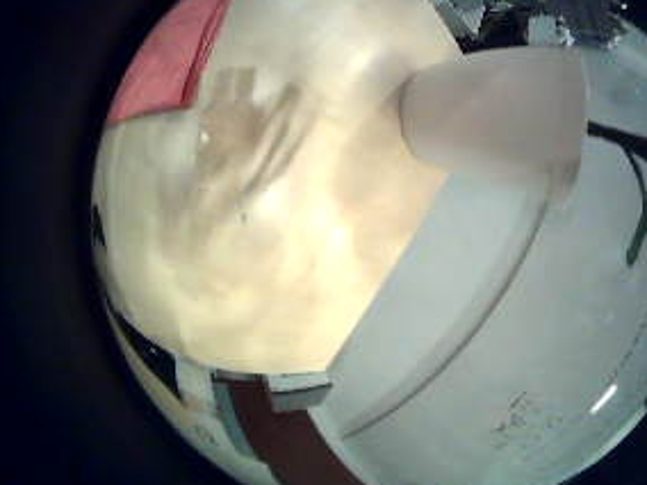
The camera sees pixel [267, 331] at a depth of 11.6 inches.
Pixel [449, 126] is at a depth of 4.2 inches.
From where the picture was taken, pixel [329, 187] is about 8.1 inches away.
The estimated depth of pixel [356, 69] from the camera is 5.3 inches.
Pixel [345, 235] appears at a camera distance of 9.7 inches.
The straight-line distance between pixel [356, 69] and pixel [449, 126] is 5.1 inches.
